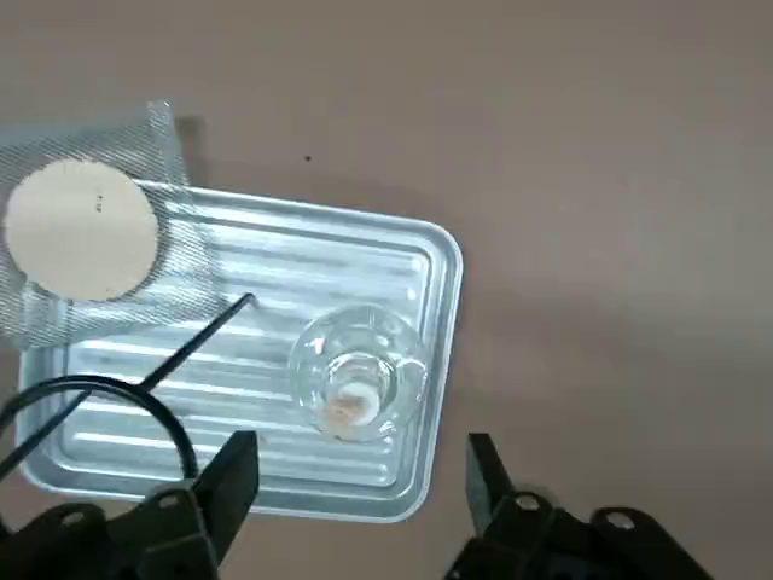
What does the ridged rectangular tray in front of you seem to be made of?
The tray seems to be made of shiny, silvery metal.
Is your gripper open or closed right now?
It is open.
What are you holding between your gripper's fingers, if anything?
I'm not holding anything between my fingers.
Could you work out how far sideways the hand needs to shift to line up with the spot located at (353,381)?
left 1.0 centimeters
